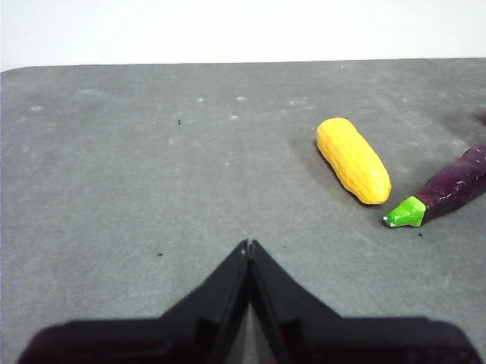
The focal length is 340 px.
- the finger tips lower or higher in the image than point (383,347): higher
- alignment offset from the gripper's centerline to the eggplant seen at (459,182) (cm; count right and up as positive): (18.9, -3.7)
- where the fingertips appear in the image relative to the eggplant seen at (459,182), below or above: below
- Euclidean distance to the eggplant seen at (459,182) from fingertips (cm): 26.1
